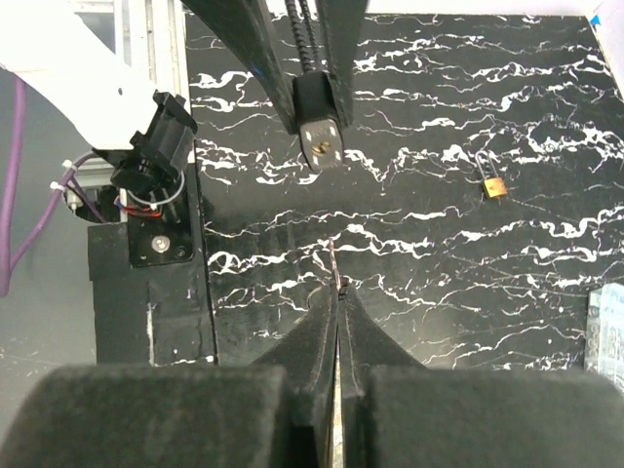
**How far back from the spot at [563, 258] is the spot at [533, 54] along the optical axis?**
approximately 119 mm

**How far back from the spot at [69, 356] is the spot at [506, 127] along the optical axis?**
approximately 173 mm

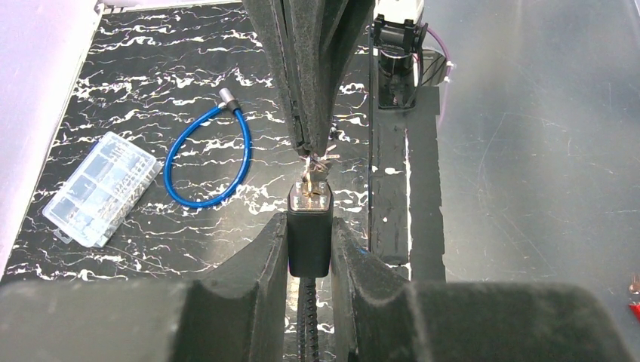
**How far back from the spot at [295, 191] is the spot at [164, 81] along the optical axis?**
approximately 609 mm

